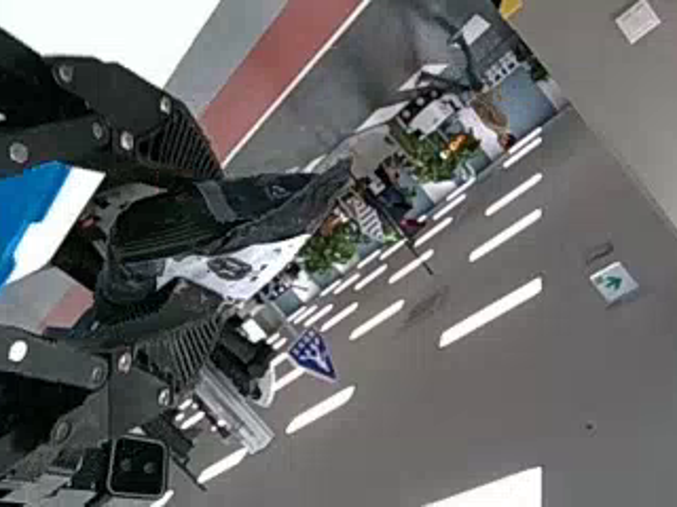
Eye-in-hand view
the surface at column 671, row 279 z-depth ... 284 cm.
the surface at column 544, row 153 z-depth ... 970 cm.
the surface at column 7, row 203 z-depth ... 50 cm.
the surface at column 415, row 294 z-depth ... 727 cm.
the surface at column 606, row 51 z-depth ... 182 cm.
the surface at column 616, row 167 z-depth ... 556 cm.
